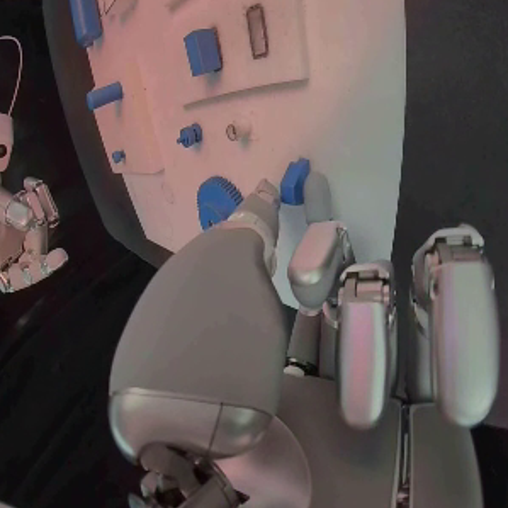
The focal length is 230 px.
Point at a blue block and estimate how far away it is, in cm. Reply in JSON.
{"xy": [203, 45], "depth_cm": 11.7}
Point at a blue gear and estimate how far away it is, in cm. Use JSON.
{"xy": [216, 197], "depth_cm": 18.9}
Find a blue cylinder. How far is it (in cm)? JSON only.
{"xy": [101, 95], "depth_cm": 17.5}
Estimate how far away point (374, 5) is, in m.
0.085
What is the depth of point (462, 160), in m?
0.098
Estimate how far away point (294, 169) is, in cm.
13.8
